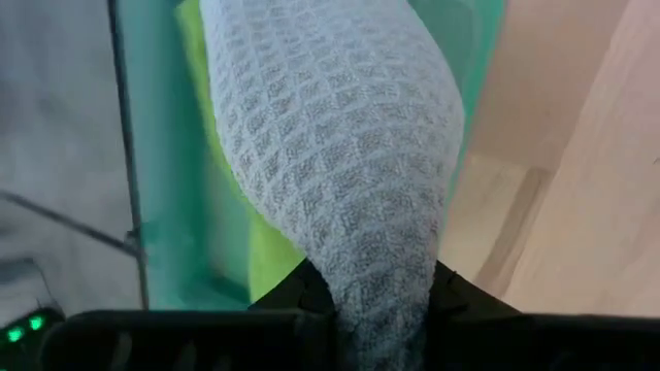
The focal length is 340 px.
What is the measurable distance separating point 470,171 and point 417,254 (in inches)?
5.54

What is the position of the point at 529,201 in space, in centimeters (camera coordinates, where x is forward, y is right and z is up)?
(18.9, 11.2, -0.7)

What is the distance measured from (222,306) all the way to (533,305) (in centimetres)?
22.7

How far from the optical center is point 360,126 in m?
0.08

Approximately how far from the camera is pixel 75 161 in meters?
1.64

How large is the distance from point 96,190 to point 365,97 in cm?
195.7

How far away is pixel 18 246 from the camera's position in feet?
7.30

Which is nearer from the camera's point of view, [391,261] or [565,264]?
[391,261]

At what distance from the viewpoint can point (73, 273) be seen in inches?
79.19

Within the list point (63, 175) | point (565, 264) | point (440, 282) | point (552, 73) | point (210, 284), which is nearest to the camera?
point (440, 282)

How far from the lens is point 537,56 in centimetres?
16.8

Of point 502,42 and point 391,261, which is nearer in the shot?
point 391,261

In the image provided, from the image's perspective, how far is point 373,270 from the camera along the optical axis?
0.07 metres

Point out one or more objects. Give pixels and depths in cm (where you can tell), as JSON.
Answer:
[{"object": "rolled pale grey towel", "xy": [340, 155], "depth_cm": 7.9}, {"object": "lime green towel", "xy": [270, 255]}, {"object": "grey towel roll", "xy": [376, 299], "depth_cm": 6.9}]

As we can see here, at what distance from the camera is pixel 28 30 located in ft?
4.91

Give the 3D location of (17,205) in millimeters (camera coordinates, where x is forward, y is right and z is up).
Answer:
(2056, -1966, -106)

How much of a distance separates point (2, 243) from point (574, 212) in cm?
324.0

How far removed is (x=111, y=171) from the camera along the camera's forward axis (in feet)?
5.06
